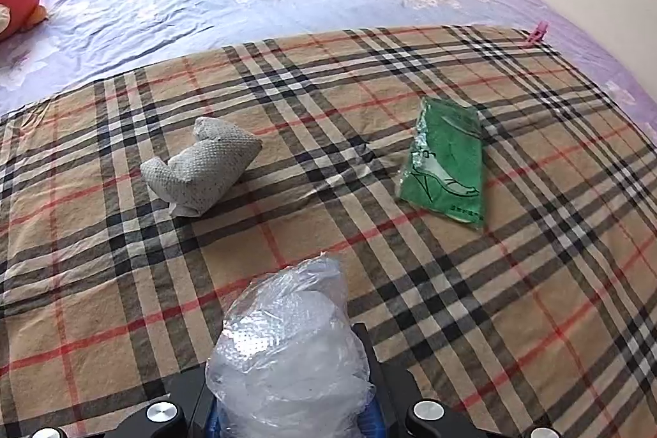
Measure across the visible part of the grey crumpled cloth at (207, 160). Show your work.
Real span: about 5.1 cm
Endpoints: (159, 199), (245, 130)
Apparent span = sqrt((245 - 159)^2 + (199 - 130)^2) = 110 px
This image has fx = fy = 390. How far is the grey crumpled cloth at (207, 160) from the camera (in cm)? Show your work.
Distance from the camera = focal length * real span / apparent span = 390 * 5.1 / 110 = 18.1 cm
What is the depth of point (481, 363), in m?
0.144
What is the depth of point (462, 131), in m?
0.207
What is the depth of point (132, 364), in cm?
14.1
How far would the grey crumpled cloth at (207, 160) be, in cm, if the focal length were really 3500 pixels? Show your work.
Distance from the camera = focal length * real span / apparent span = 3500 * 5.1 / 110 = 162.3 cm
